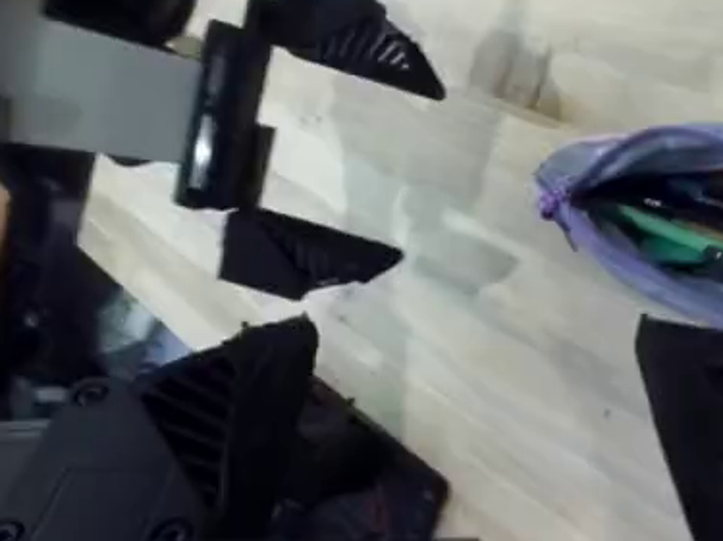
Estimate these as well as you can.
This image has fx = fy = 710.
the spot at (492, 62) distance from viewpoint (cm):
52.5
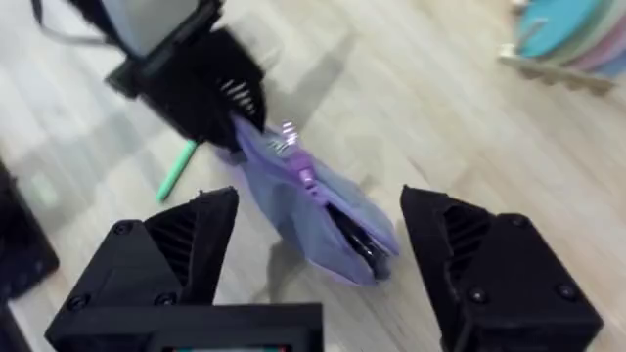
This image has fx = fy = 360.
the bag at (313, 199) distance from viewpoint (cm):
29.0
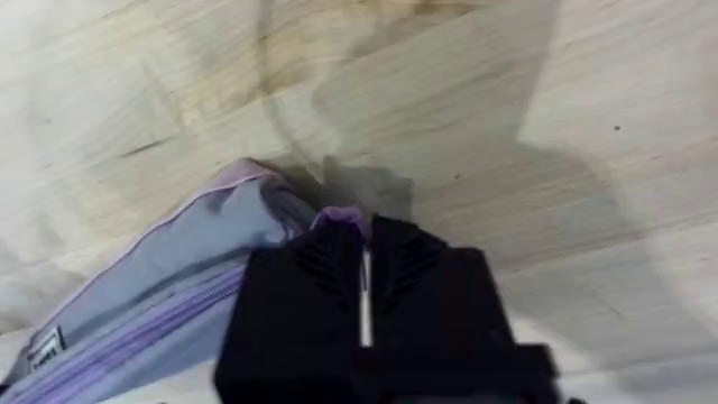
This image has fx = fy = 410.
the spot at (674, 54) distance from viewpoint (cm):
17.8
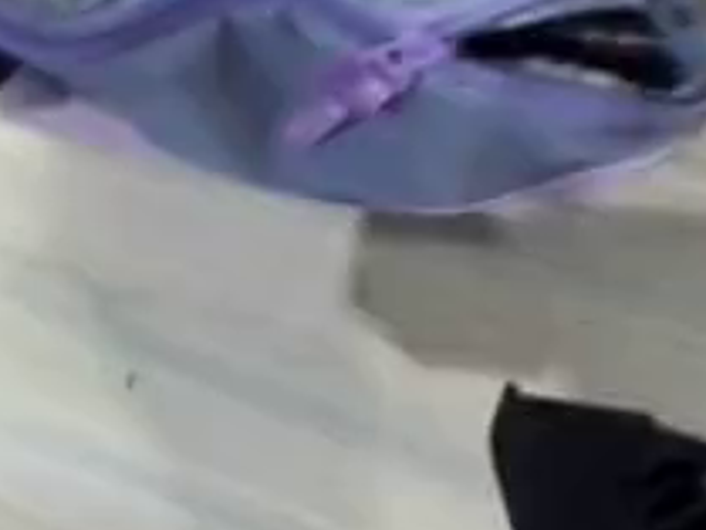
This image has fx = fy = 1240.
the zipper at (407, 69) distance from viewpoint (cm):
28.5
